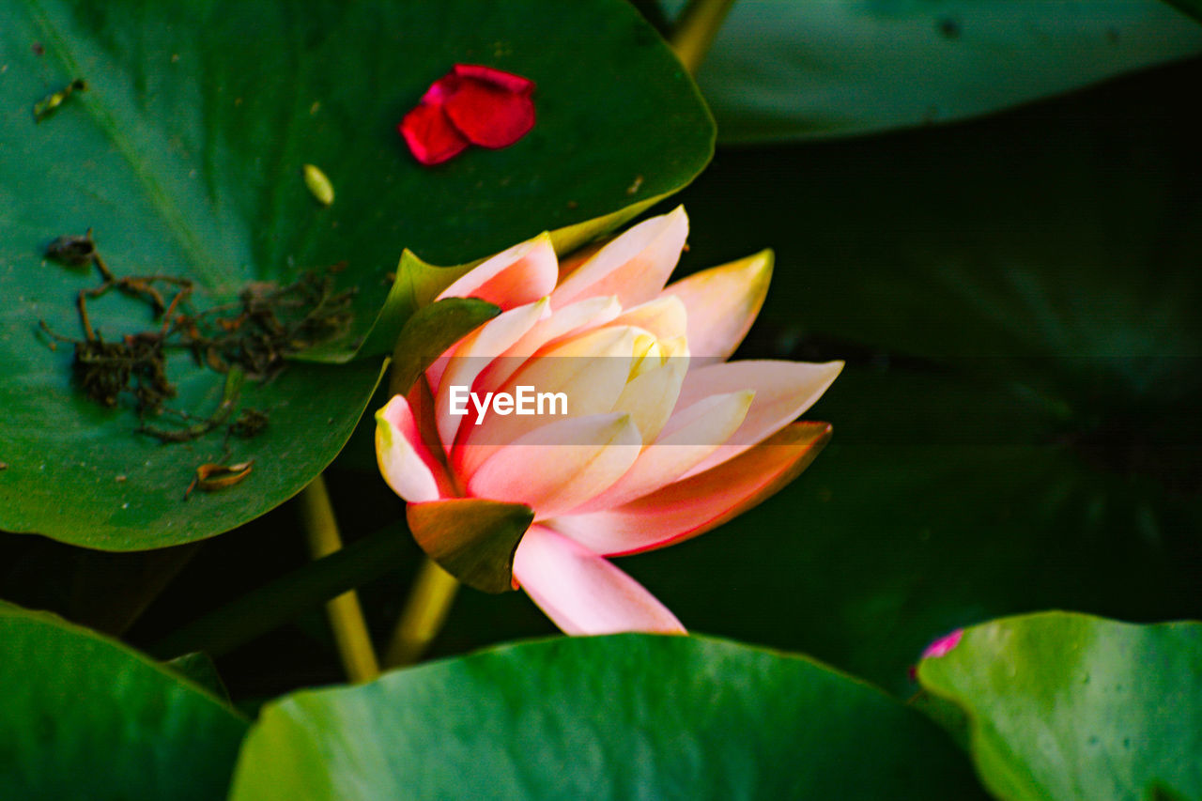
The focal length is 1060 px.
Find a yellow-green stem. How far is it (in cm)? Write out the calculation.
Location: (347, 600)
Endpoints: (309, 485), (364, 680)
Span in pixels = √((364 − 309)² + (680 − 485)²) = 203 px
Real span ≈ 5.7 cm
Depth = focal length × real span ÷ span in pixels = 1060 × 5.7 ÷ 203 = 29.8 cm
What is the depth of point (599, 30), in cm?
31.3
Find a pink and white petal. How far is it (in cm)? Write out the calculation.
Location: (700, 497)
Endpoints: (579, 543), (829, 437)
Span in pixels = √((829 − 579)² + (543 − 437)²) = 272 px
Real span ≈ 6.3 cm
Depth = focal length × real span ÷ span in pixels = 1060 × 6.3 ÷ 272 = 24.6 cm
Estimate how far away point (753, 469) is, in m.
0.25
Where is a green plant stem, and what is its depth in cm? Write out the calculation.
Location: (290, 595)
Endpoints: (155, 655), (410, 538)
Span in pixels = √((410 − 155)² + (655 − 538)²) = 281 px
Real span ≈ 6.7 cm
Depth = focal length × real span ÷ span in pixels = 1060 × 6.7 ÷ 281 = 25.3 cm
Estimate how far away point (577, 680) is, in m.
0.19
